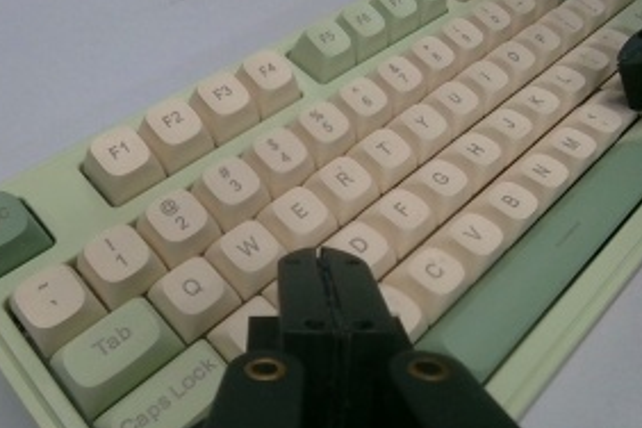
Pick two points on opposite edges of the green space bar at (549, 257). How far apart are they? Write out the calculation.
Actual size ≈ 1.7 cm
Edges: (526, 234), (572, 279)
Size in pixels = sqrt((572 - 526)^2 + (279 - 234)^2) = 64 px
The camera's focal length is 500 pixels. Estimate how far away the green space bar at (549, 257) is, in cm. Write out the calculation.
Distance from the camera = focal length * actual size / size in pixels = 500 * 1.7 / 64 = 13.3 cm
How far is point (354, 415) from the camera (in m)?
0.077
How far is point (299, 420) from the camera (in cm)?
6.1
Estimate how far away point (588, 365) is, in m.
0.152
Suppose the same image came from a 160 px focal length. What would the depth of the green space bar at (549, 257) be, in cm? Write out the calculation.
Distance from the camera = focal length * actual size / size in pixels = 160 * 1.7 / 64 = 4.2 cm
